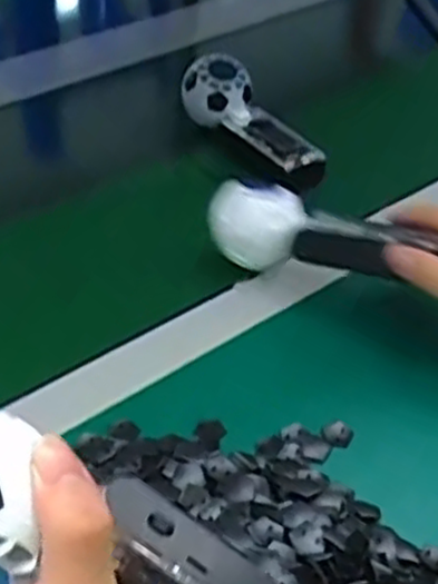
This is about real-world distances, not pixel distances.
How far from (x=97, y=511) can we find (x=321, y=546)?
208 millimetres

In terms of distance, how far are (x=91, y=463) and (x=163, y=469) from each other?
0.152 ft

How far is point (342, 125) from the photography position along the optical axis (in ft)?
3.862

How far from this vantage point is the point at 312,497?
1.490 feet

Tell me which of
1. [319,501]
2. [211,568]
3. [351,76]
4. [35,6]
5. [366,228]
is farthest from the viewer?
[35,6]

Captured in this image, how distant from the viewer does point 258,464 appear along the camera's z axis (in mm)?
481

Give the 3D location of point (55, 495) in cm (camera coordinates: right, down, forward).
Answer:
(-4.7, 5.9, 23.9)

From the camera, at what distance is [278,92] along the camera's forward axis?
3.891ft

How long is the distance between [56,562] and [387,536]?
25.4cm

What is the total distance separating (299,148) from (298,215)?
0.489 ft

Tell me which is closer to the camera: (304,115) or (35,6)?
(304,115)

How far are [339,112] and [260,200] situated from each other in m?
0.602

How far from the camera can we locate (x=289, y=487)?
46.5 cm

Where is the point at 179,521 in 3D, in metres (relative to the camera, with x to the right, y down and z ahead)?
(-0.013, 0.078, 0.280)

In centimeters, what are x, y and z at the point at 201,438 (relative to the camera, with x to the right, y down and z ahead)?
(-1.1, 9.0, 50.7)

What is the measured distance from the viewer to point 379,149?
1186 millimetres

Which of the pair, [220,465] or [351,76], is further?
[351,76]

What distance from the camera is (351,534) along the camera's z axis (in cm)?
43.0

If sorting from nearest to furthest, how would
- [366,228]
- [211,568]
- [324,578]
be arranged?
1. [211,568]
2. [324,578]
3. [366,228]

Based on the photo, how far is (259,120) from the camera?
0.773 m

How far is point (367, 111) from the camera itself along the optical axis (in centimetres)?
113.4

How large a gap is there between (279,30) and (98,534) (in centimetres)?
94.3

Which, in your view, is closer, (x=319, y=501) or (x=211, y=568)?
(x=211, y=568)
